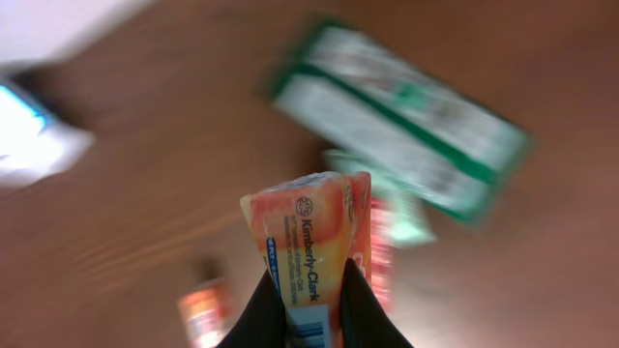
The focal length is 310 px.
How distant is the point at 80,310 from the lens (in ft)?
1.566

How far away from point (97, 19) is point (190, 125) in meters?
0.207

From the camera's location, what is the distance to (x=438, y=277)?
402 mm

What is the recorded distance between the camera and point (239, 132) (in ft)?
1.427

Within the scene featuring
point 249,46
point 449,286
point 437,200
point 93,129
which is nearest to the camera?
point 437,200

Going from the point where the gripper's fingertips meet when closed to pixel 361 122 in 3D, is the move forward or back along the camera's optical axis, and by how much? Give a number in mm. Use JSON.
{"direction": "forward", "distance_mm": 288}

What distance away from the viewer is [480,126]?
37.4cm

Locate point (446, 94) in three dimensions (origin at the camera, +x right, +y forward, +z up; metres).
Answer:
(0.170, 0.381, 0.096)

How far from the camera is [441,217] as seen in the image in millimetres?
400

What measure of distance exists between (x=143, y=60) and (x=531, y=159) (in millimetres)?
538

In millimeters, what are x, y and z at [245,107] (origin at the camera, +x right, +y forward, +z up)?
(-85, 433, 89)

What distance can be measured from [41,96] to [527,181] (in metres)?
0.697

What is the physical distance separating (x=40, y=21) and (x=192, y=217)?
0.323 m

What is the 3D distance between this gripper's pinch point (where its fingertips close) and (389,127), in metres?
0.315

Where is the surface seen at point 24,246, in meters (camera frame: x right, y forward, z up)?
(-0.441, 0.486, -0.116)

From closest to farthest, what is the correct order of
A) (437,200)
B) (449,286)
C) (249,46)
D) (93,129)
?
(437,200), (449,286), (249,46), (93,129)

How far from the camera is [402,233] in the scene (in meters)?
0.391

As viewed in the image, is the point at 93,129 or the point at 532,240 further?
the point at 93,129

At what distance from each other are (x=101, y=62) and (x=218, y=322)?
408 mm

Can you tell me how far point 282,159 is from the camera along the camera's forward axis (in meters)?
0.427

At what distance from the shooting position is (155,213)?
0.456m

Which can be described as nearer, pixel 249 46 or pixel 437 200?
pixel 437 200

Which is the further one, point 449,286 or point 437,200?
point 449,286

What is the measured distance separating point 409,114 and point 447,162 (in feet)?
0.239

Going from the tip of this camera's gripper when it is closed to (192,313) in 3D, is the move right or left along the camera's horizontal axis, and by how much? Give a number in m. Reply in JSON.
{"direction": "left", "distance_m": 0.144}

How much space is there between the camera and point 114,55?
1.498 feet

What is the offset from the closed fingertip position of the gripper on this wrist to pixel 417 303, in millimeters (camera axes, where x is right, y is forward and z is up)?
(144, 313, -135)
